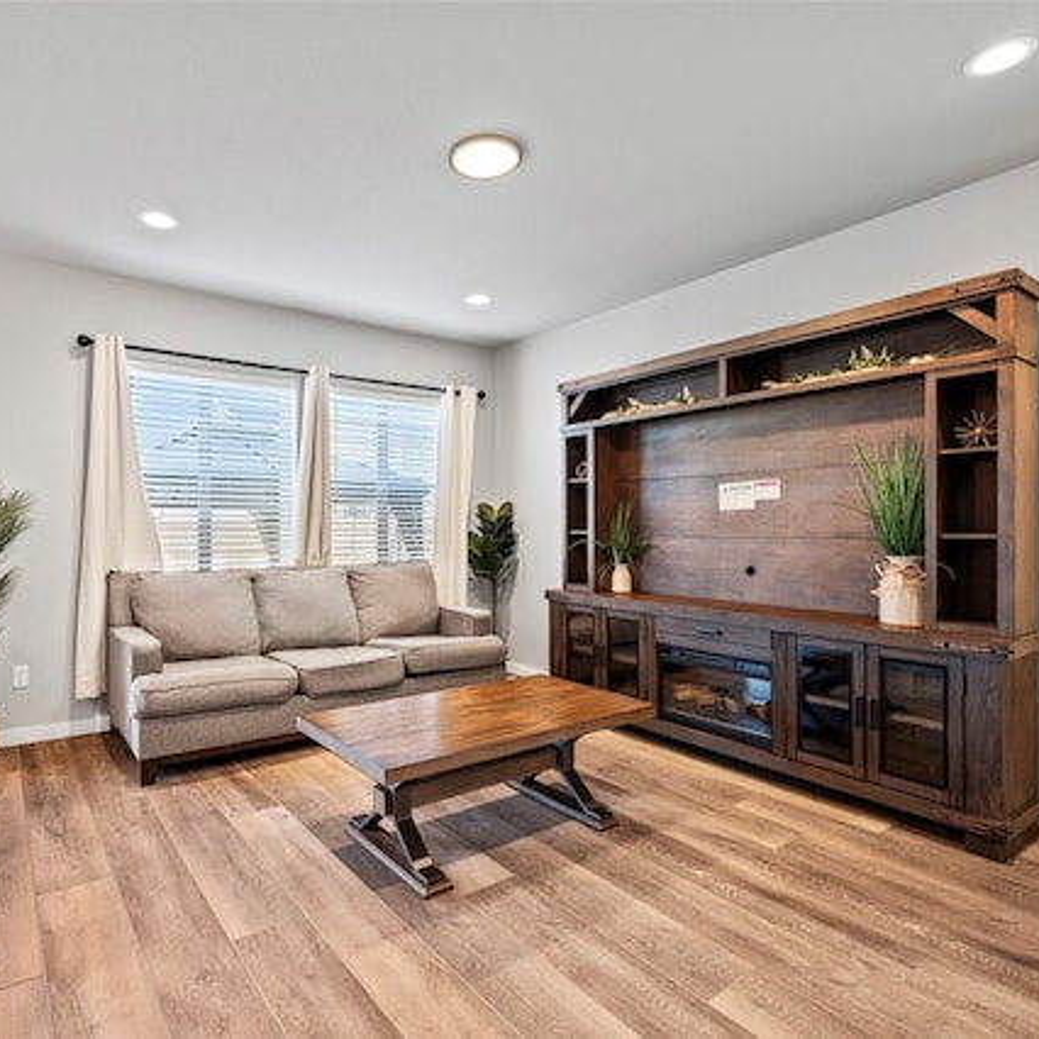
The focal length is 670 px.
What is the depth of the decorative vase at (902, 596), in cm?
277.7
